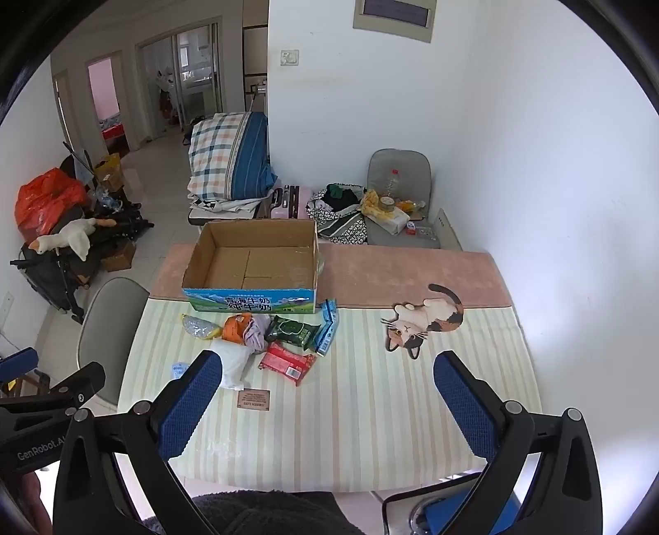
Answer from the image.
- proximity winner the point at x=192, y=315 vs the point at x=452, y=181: The point at x=192, y=315
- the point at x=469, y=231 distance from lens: 40.2 inches
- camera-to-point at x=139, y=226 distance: 66.1 inches
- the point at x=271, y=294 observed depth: 22.3 inches
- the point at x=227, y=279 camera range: 27.2 inches
